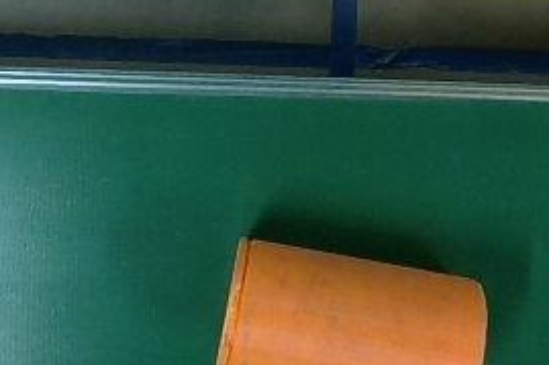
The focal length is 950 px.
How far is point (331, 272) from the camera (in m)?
0.30
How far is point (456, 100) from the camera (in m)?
0.31
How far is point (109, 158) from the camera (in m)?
0.31
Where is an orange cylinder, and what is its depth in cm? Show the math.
Position in the image: (323, 323)
Edge pixels: (227, 306), (482, 353)
Size in the image = √((482 − 227)² + (353 − 306)²) = 259 px
Real size ≈ 8.0 cm
Depth = focal length × real size / size in the image = 950 × 8.0 / 259 = 29.3 cm
